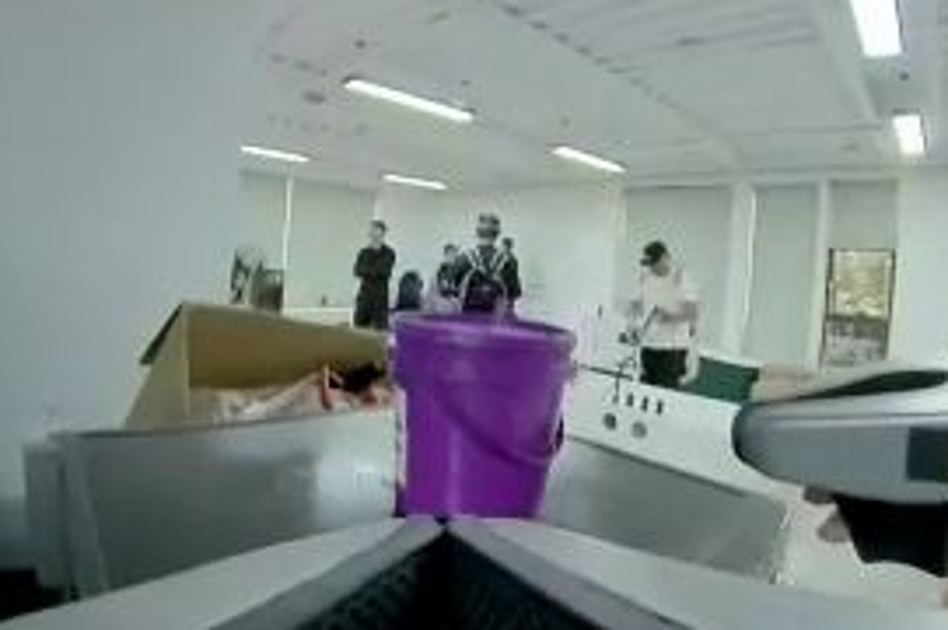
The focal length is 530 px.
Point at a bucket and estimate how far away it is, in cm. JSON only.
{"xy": [484, 411], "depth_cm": 39.4}
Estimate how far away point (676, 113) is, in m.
4.255
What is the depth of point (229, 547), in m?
0.352
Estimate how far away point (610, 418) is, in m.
3.268
